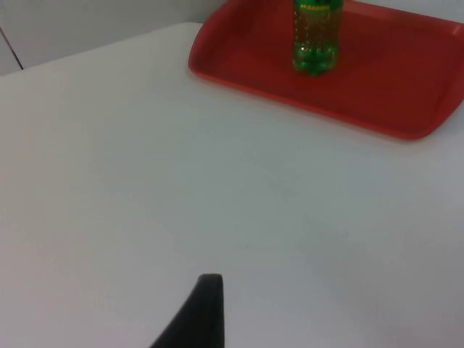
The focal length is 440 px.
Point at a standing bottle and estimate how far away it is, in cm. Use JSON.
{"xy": [315, 35], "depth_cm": 57.8}
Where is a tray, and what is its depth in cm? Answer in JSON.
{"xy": [392, 102], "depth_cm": 57.2}
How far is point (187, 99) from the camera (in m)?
0.62
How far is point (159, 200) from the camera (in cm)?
50.6
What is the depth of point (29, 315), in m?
0.43
